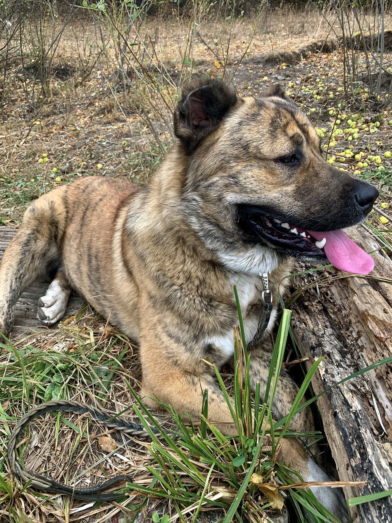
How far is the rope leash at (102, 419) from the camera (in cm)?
51.9
